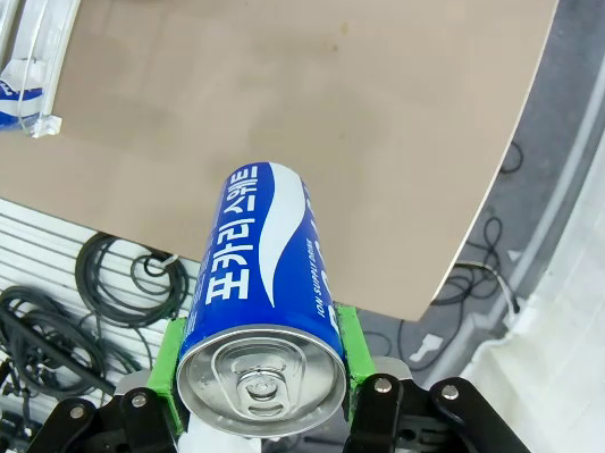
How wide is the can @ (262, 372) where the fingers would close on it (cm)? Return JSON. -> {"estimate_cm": 4.6}
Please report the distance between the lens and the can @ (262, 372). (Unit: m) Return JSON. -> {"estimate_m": 0.117}
